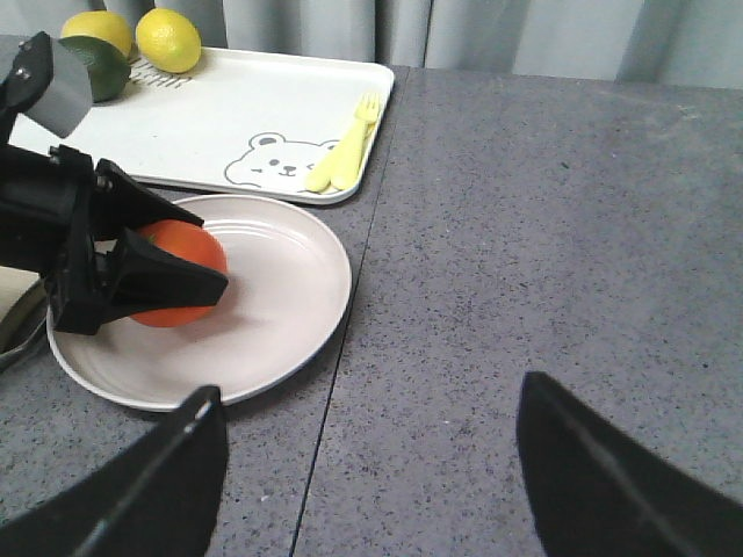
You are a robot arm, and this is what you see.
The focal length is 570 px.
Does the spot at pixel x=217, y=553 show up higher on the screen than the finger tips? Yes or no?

No.

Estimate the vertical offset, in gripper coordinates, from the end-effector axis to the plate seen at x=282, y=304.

It's 9.8 centimetres down in the gripper's frame.

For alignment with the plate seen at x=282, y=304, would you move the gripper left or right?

Left, as far as I can tell.

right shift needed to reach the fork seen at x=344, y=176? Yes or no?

no

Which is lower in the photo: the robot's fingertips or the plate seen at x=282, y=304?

In the photo, the robot's fingertips appear lower than the plate seen at x=282, y=304.

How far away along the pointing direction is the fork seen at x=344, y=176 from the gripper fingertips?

Estimated 40.4 centimetres.

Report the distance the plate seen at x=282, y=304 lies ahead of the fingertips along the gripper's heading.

Roughly 27.3 centimetres ahead of the tips.

